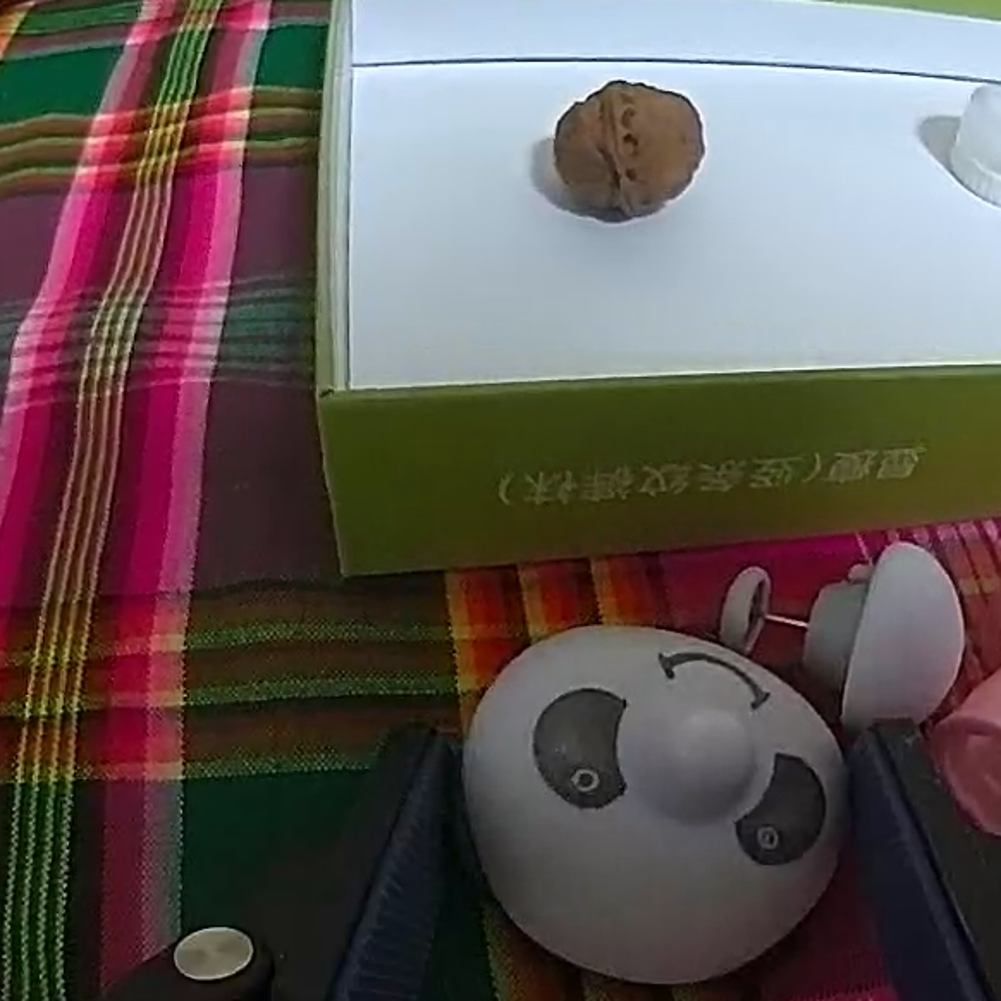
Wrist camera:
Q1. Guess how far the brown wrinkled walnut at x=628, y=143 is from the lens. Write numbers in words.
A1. seven inches

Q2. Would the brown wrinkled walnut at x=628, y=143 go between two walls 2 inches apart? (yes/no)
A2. yes

